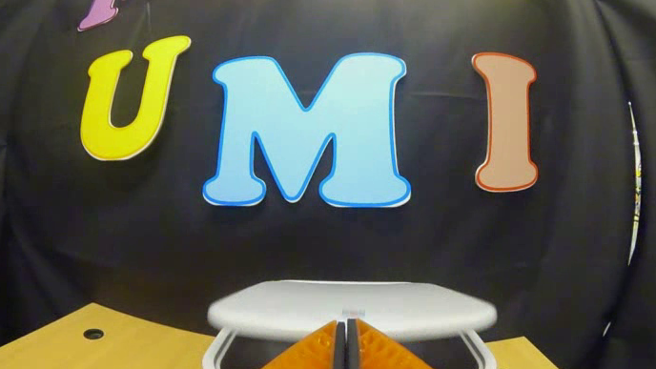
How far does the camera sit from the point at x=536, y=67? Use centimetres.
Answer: Around 47.7 centimetres.
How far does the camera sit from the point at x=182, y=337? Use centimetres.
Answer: Around 56.0 centimetres.
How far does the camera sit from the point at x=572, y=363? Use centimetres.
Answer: Around 45.2 centimetres.
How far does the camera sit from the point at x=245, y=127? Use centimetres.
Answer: Around 49.8 centimetres.
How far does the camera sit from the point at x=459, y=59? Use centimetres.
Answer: Around 48.5 centimetres.
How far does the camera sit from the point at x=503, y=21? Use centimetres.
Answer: Around 48.1 centimetres.
